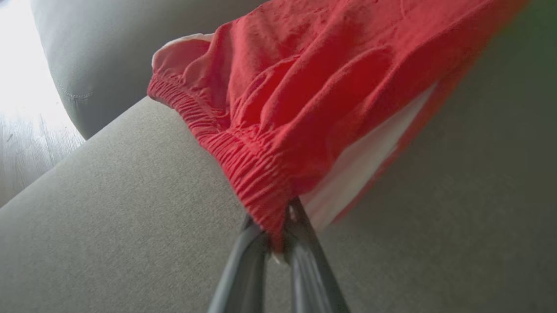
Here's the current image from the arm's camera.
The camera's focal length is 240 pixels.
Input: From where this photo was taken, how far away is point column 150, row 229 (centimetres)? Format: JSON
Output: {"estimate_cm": 14.8}
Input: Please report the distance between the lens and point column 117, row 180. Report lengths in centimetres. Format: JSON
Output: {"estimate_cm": 17.7}
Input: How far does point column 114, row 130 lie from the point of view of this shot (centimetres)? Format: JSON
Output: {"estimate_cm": 21.5}
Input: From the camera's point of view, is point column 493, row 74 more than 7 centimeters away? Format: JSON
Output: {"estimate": true}
